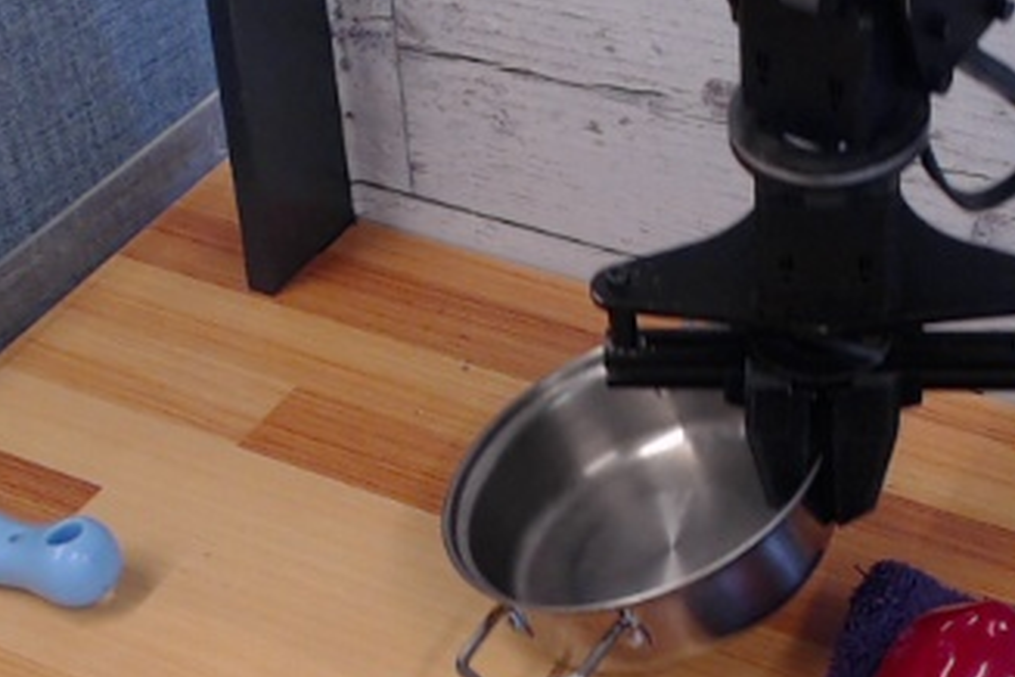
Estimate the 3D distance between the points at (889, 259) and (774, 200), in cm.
2.8
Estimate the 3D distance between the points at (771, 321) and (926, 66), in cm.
7.3
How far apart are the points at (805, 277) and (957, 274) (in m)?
0.04
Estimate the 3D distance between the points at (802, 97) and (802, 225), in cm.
3.0
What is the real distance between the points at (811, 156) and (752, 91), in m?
0.02
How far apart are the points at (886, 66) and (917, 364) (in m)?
0.08
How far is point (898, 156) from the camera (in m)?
0.36
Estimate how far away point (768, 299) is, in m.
0.40
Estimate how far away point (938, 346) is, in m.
0.42
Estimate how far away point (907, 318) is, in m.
0.40
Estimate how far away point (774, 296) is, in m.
0.40
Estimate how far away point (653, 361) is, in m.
0.43
